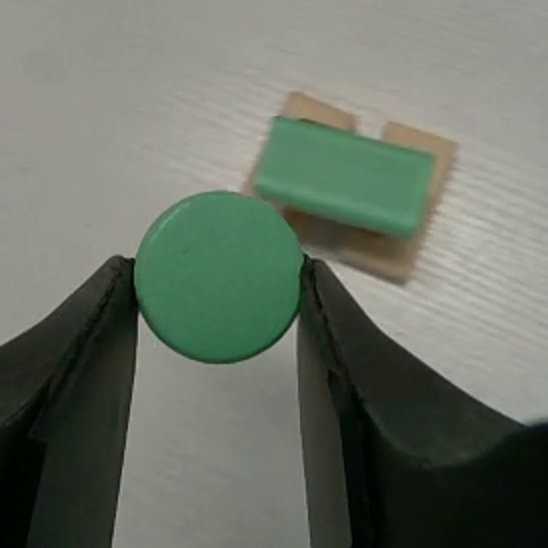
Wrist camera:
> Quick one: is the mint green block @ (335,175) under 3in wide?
yep
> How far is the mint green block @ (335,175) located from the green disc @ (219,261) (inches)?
5.7in
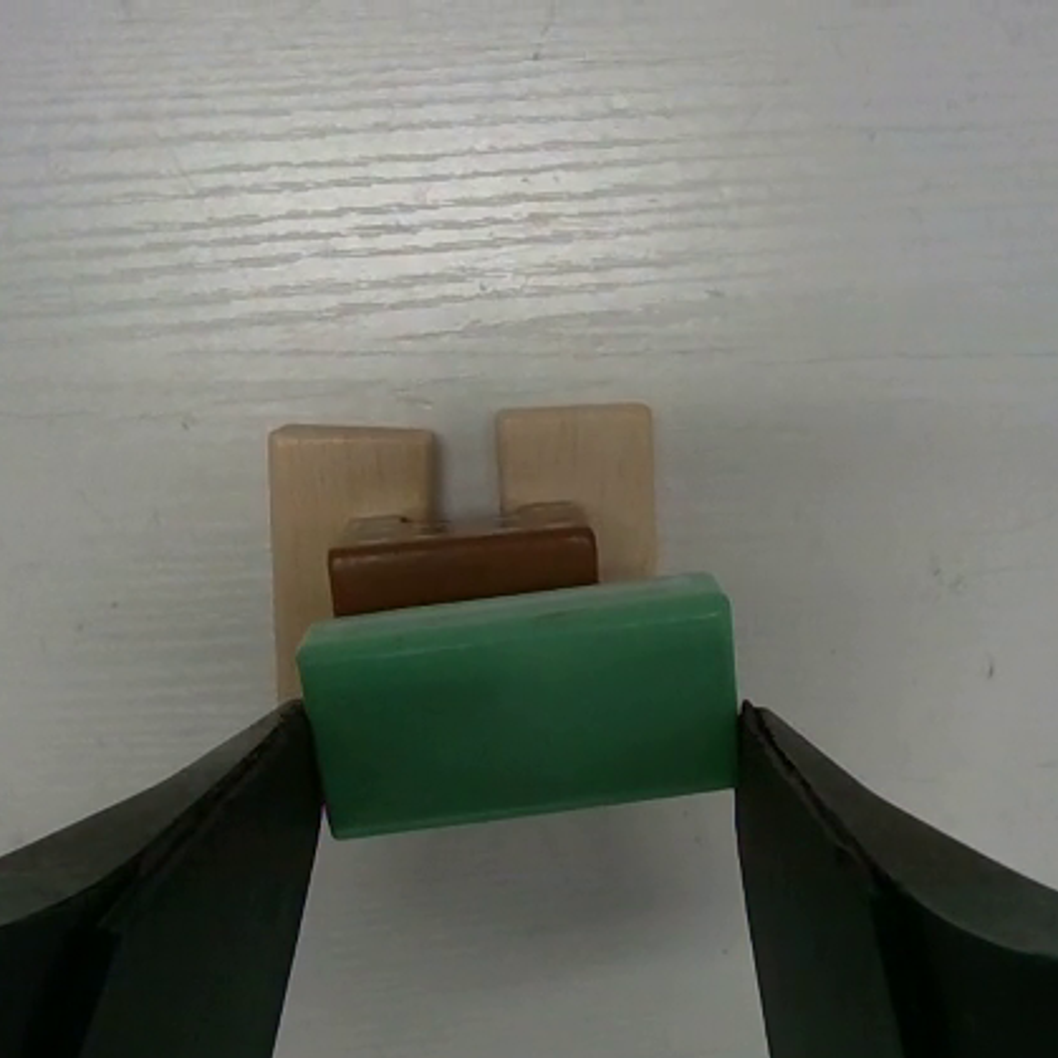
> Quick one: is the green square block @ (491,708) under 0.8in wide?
nope
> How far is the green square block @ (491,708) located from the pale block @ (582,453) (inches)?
2.7in
